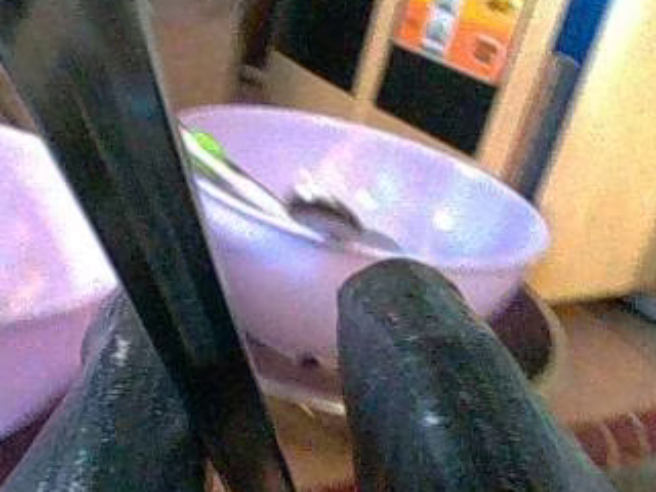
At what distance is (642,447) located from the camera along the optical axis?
32.4 cm

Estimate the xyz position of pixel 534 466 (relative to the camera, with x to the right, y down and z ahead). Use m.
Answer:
(0.015, 0.016, 0.064)

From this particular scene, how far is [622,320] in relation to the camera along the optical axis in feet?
1.328

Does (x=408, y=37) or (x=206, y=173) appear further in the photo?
(x=408, y=37)

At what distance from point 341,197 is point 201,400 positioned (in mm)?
284

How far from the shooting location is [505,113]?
341 mm

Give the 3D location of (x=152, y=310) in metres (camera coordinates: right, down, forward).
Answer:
(-0.013, 0.005, 0.061)

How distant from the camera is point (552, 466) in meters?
0.064

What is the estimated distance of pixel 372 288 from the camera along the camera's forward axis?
9.3 cm

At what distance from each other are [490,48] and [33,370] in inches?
9.60

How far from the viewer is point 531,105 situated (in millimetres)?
332

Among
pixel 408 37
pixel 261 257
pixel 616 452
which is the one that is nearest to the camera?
pixel 261 257

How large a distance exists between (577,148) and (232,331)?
0.283m

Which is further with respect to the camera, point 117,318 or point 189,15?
point 189,15

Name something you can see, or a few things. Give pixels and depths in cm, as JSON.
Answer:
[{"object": "flat metal blade", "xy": [72, 64], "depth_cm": 5.1}]

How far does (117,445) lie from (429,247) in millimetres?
269

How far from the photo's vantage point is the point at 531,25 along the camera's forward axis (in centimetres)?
33.0

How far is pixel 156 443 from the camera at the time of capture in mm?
65
